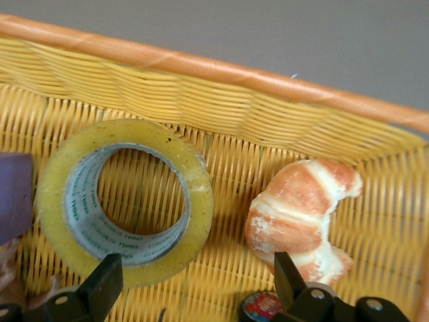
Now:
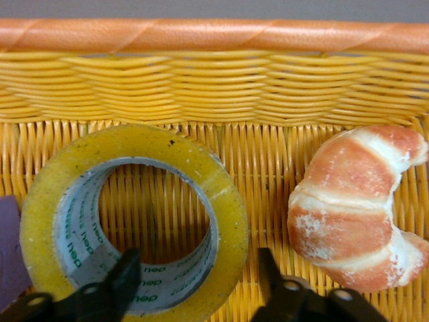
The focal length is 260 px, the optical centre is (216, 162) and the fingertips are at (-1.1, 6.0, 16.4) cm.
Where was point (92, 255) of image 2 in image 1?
[87, 214]
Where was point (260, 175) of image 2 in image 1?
[234, 180]
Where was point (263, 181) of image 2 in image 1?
[235, 185]
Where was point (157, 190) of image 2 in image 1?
[148, 175]
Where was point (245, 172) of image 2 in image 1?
[222, 175]
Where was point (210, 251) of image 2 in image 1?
[181, 228]
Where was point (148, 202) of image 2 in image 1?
[139, 183]
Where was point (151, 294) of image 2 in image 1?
[128, 253]
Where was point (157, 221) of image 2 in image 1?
[143, 200]
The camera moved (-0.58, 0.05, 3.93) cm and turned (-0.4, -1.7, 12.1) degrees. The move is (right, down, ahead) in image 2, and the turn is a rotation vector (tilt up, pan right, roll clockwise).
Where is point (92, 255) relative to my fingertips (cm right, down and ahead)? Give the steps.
In image 1: (87, 214)
Lens distortion: small
With the camera's turn undone = (87, 214) rotated by (0.4, 1.7, -12.1) degrees = (110, 236)
Disparity in y = 236 - 255 = -19 px
Pixels from centre = 236 - 162 = 74 px
Depth = (focal length * move down - pixels from centre * move ahead) / disparity = (260 * 0.05 - 74 * 3.93) / (-19) = (13 - 290.82) / (-19) = -277.82 / (-19) = 14.6 cm
Right of the camera = (x - centre x) * depth / focal length = (92 - 216) * 14.6 / 260 = -7.0 cm
Down from the camera = (y - centre y) * depth / focal length = (255 - 162) * 14.6 / 260 = 5.2 cm
Offset = (right, down, depth) - fingertips = (-7.0, 5.2, 14.6) - (-1.1, 6.0, 16.4) = (-5.9, -0.8, -1.8) cm
Between the fingers? no
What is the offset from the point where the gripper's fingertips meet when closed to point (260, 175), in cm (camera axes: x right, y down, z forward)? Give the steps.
In image 1: (234, 180)
Lens distortion: small
With the camera's turn undone = (234, 180) rotated by (0.4, 1.7, -12.1) degrees = (245, 173)
Disparity in x = 245 - 260 = -15 px
Pixels from centre = 245 - 216 = 29 px
Depth = (focal length * move right - pixels from centre * move ahead) / disparity = (260 * (-0.58) - 29 * 3.93) / (-15) = (-150.8 - 113.97) / (-15) = -264.77 / (-15) = 17.7 cm
Right of the camera = (x - centre x) * depth / focal length = (260 - 216) * 17.7 / 260 = 3.0 cm
Down from the camera = (y - centre y) * depth / focal length = (175 - 162) * 17.7 / 260 = 0.9 cm
Offset = (right, down, depth) - fingertips = (3.0, 0.9, 17.7) - (-1.1, 6.0, 16.4) = (4.1, -5.1, 1.3) cm
Between the fingers? no
